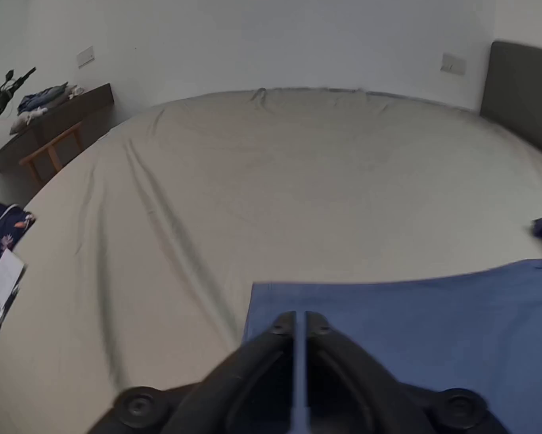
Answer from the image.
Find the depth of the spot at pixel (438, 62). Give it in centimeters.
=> about 75.5 cm
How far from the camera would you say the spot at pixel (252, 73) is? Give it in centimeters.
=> about 96.2 cm
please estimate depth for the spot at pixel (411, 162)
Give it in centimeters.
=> about 38.1 cm
